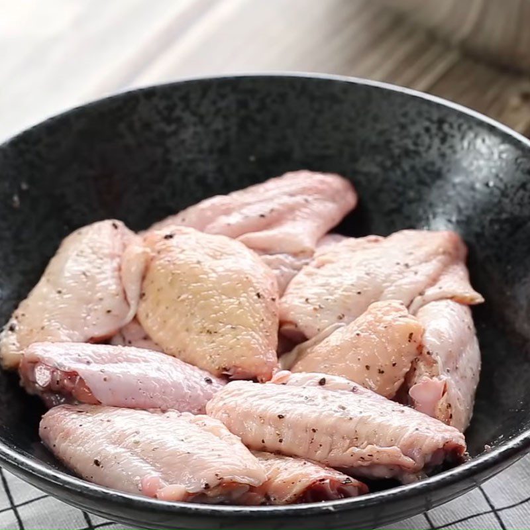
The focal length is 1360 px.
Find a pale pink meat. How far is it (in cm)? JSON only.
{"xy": [337, 427], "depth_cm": 46.6}
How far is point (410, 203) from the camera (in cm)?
60.8
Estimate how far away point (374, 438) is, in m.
0.463
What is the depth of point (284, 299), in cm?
53.8
